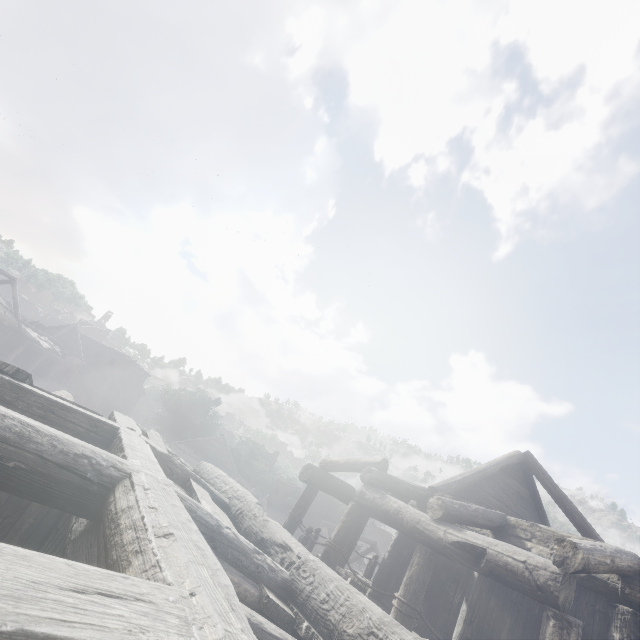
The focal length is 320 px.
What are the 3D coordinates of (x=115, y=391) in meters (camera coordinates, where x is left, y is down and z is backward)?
(27.54, 9.63, -43.09)

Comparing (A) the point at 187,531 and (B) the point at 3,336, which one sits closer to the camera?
(A) the point at 187,531

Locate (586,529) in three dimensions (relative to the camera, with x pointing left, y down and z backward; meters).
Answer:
(-8.85, 6.96, -10.62)

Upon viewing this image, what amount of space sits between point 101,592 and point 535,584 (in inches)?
237

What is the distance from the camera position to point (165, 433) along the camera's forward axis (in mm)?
49969

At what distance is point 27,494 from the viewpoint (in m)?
2.21

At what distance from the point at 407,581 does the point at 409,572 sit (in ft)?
0.47

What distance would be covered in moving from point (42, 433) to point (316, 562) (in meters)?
2.94

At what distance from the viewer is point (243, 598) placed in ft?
9.32

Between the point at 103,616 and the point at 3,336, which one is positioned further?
the point at 3,336

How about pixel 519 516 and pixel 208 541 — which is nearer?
pixel 208 541

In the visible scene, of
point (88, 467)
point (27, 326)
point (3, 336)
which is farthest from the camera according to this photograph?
point (27, 326)

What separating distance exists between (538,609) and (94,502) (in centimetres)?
803

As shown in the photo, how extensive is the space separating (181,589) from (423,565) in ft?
20.9

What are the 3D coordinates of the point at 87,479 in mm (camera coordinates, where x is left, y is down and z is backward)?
(1726, 1184, -2375)

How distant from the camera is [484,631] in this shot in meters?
6.43

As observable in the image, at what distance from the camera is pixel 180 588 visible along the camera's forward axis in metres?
1.25

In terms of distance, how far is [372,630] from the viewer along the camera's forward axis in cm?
261

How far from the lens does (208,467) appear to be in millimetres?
6758

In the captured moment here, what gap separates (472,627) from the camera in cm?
654

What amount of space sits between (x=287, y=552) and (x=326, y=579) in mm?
711

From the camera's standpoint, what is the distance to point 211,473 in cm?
644

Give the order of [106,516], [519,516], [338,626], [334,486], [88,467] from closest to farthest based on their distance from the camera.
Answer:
[106,516] < [88,467] < [338,626] < [334,486] < [519,516]
